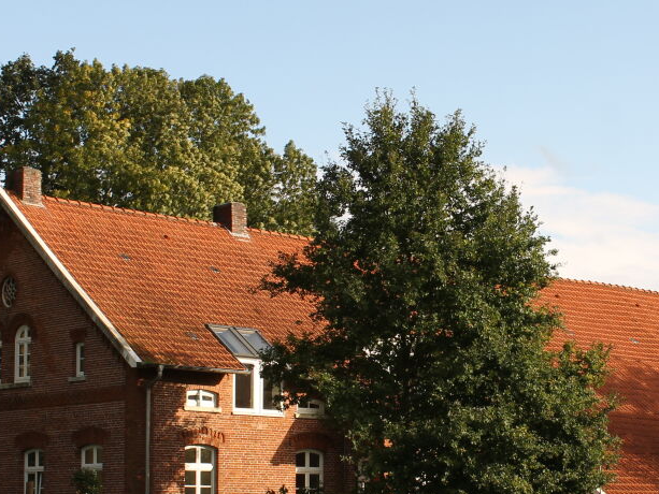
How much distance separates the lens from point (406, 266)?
26690mm

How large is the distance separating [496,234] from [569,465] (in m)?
4.63

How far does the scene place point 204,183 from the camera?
4796 cm

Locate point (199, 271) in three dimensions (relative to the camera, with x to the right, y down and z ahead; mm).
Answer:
(-3092, 585, 34876)

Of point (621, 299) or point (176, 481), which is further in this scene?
point (621, 299)

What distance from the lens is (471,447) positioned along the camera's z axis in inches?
1030

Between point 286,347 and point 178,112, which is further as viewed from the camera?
point 178,112

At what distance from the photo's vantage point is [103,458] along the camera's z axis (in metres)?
31.3

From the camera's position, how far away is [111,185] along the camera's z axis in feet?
150

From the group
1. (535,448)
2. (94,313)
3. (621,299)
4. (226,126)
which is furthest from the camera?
(226,126)

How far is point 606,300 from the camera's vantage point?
137 feet

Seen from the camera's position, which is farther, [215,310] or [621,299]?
[621,299]

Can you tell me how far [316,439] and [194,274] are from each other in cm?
498

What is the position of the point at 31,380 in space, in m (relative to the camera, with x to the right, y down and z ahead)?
(-6.79, 3.07, 33.58)

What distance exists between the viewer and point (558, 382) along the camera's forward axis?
89.0 ft

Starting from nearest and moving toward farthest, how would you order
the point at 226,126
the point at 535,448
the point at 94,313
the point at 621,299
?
1. the point at 535,448
2. the point at 94,313
3. the point at 621,299
4. the point at 226,126

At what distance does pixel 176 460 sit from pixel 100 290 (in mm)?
4234

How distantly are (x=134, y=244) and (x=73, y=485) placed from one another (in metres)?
6.22

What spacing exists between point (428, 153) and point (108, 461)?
9.80 m

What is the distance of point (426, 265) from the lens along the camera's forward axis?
26.6 metres

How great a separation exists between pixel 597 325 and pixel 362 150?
1440cm

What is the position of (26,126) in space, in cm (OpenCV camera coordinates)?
(-992, -395, 4871)

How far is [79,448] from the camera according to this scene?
32.0 metres
